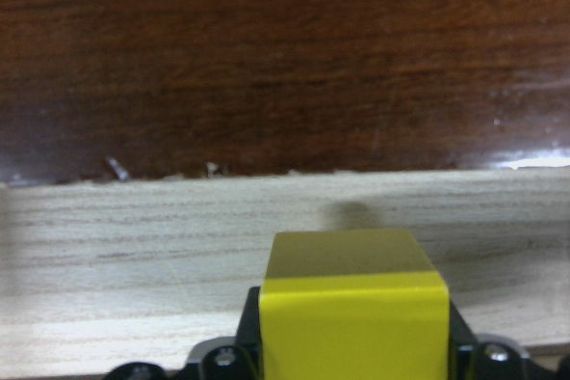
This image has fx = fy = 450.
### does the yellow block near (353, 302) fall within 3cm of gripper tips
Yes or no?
No.

